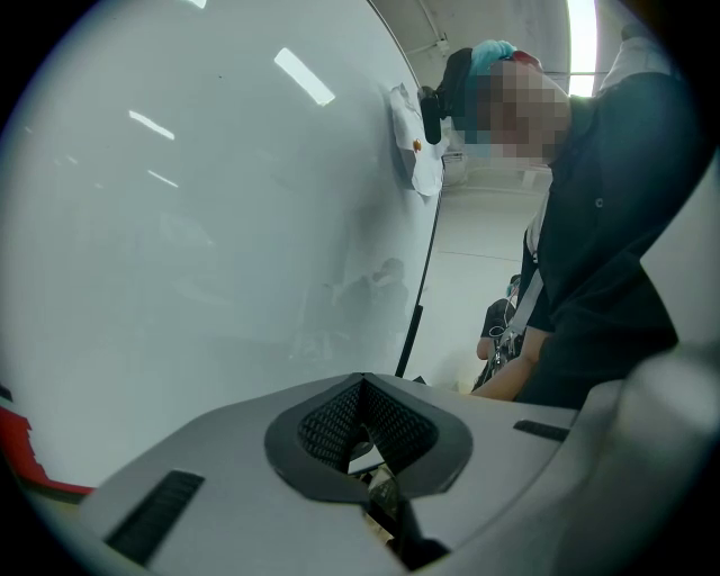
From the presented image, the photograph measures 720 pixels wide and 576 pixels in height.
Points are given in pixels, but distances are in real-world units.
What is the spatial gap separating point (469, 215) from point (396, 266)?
223.2 cm

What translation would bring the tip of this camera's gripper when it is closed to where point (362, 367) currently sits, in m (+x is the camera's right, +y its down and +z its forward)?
(-0.004, 0.092, 0.182)

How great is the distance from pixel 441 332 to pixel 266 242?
1.91m

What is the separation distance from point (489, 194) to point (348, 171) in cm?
260.6

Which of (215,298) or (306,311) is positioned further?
(306,311)

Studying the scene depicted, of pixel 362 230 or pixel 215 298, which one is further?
pixel 362 230

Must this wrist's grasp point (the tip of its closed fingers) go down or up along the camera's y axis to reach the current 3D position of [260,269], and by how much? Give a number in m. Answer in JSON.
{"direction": "up", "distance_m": 0.068}

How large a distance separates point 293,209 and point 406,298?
0.33 m

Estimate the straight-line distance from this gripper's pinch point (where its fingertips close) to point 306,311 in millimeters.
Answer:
94

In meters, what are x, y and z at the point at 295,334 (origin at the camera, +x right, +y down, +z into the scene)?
(-0.067, 0.048, 0.165)

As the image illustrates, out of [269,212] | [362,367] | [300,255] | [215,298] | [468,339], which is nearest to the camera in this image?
[215,298]

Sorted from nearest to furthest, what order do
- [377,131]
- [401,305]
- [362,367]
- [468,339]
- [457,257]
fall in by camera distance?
[377,131]
[362,367]
[401,305]
[468,339]
[457,257]

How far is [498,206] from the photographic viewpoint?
169.0 cm

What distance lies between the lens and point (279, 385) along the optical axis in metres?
0.15

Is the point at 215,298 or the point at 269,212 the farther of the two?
the point at 269,212

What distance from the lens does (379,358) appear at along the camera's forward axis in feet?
1.12

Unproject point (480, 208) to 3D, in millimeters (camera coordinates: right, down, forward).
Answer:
(1553, -1024, 1812)

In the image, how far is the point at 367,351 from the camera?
293 millimetres

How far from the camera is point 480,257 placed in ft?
5.57

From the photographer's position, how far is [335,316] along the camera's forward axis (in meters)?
0.21

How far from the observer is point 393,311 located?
0.35 m

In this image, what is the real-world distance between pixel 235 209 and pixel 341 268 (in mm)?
128

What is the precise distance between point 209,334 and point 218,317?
0.01m

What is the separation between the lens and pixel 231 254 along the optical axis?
0.10 m

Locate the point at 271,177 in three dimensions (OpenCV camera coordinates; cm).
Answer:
(-7.2, -9.0, 11.5)

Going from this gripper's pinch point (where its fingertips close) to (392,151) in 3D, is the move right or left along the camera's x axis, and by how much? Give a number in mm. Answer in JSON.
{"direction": "right", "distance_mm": 46}

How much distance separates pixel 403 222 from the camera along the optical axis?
12.66 inches
